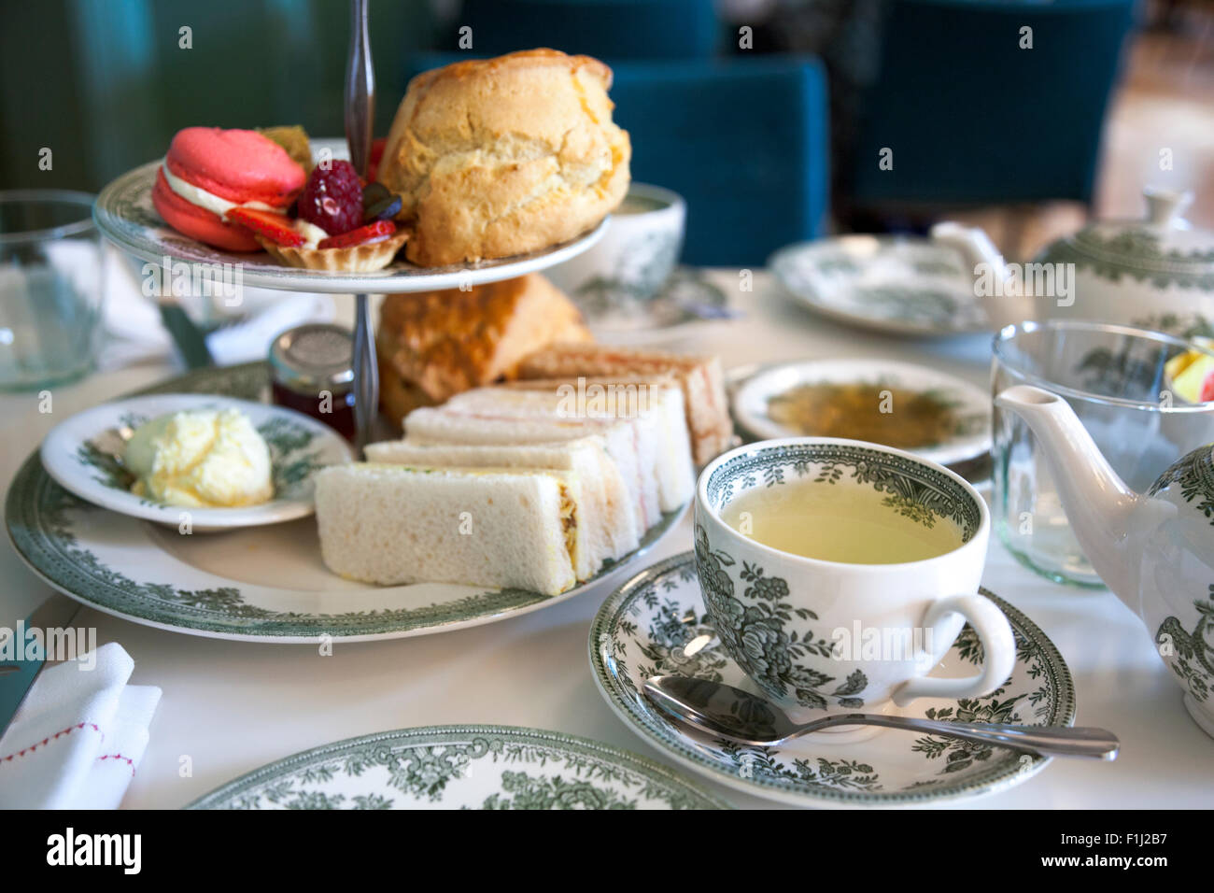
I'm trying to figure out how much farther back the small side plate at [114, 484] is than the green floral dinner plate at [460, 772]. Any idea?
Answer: 0.125m
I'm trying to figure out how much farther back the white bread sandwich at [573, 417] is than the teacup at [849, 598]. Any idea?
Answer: 0.141m
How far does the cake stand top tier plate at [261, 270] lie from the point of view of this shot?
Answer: 0.540m
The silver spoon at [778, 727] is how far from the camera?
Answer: 0.505m
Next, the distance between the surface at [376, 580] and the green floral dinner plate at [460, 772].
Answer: 0.117m
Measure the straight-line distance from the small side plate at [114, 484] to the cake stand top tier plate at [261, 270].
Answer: 0.118m
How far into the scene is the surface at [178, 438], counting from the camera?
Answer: 0.605m
